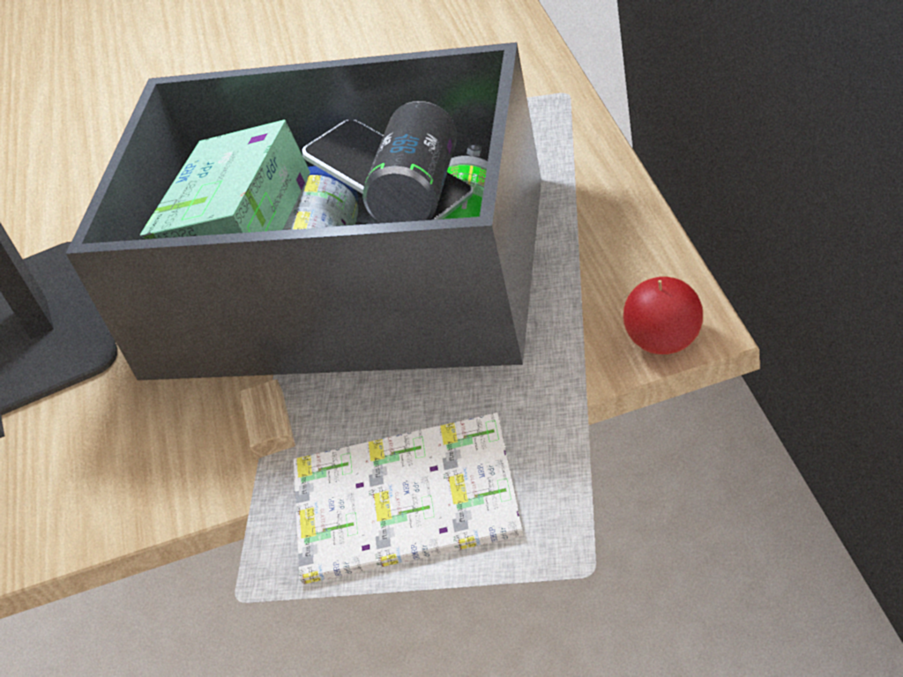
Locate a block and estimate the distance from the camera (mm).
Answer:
(266, 419), 1104 mm

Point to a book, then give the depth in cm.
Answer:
(404, 499), 102.6 cm

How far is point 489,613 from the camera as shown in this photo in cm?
202.6

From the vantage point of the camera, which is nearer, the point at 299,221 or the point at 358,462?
the point at 358,462

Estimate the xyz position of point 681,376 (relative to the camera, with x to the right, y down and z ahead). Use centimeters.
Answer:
(20.1, 3.4, 107.8)

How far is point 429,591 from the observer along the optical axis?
207.6 cm

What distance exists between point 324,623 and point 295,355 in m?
1.040

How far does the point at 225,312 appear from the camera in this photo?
1111mm

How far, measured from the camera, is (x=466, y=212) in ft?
3.786

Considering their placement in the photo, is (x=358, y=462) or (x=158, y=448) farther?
(x=158, y=448)

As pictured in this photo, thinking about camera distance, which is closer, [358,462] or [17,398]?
[358,462]

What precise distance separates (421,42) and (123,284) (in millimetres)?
582

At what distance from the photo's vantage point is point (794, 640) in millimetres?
1892

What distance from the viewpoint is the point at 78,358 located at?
1.223 metres

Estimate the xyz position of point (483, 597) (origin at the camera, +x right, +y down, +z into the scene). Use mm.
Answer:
(54, 431, 2049)

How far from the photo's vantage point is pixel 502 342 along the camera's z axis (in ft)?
3.603

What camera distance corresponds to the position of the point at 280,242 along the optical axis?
103.8 cm

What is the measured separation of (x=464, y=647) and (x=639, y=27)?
111.8 cm

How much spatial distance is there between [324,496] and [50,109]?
0.790 meters
